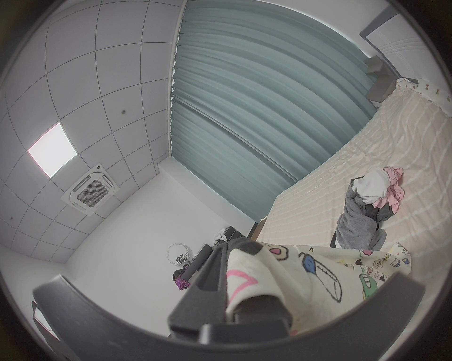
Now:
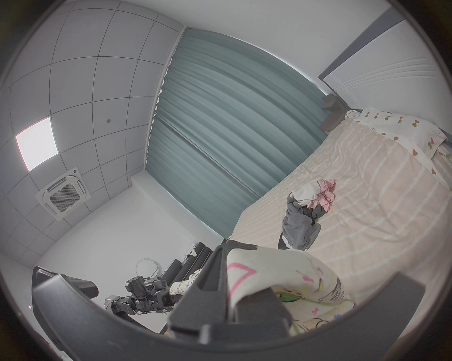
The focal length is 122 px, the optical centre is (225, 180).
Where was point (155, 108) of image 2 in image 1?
[172, 90]
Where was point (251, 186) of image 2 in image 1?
[288, 168]
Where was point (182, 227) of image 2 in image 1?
[212, 211]
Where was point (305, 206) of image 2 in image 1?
[370, 204]
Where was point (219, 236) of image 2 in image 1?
[251, 220]
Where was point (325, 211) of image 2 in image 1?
[393, 213]
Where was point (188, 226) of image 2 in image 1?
[218, 210]
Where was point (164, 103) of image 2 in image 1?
[180, 83]
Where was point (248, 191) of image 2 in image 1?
[284, 174]
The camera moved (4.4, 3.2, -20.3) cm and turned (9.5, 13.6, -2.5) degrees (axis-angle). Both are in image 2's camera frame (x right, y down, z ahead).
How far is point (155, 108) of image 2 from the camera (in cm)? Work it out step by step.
Match in image 1: (172, 90)
Lens distortion: too large to triangulate
Depth: about 199.0 cm
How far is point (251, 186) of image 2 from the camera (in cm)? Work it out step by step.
Match in image 1: (288, 168)
Lens distortion: small
Without the rotation = (288, 168) rotated by (-9.5, -13.6, 2.5) degrees = (255, 190)
Disparity in x = 255 - 251 = 4 px, too small to triangulate
Depth: about 194.1 cm
